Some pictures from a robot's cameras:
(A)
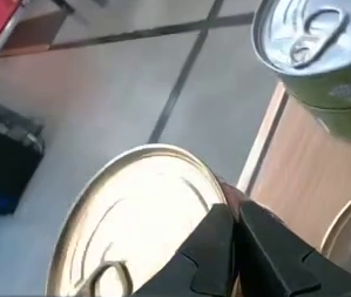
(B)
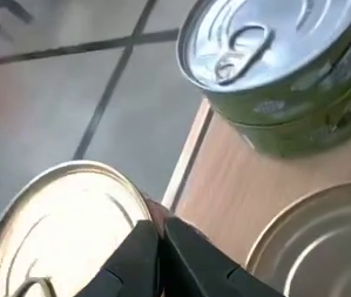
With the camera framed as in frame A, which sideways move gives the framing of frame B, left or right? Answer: right
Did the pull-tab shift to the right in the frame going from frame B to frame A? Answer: yes
